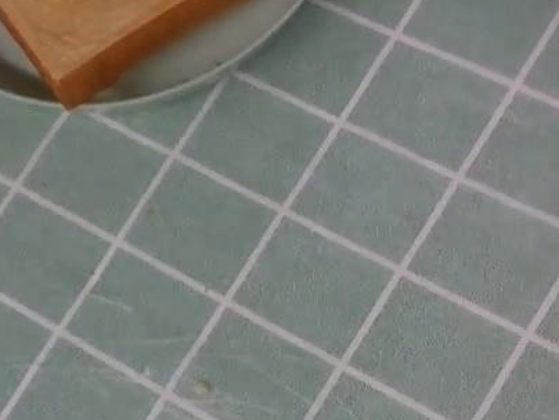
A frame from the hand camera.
<question>Distance between the spot at 396,4 and the spot at 317,25 please
[A] 1.4 centimeters
[B] 2.0 centimeters
[C] 4.5 centimeters
[D] 3.0 centimeters</question>
<answer>D</answer>
<question>Estimate the camera's range to the spot at 317,25.
[A] 478.6 centimeters
[B] 105.0 centimeters
[C] 224.2 centimeters
[D] 49.2 centimeters</question>
<answer>D</answer>
<question>Camera distance of the spot at 370,187?
[A] 46.3 centimeters
[B] 308.8 centimeters
[C] 87.1 centimeters
[D] 164.0 centimeters</question>
<answer>A</answer>
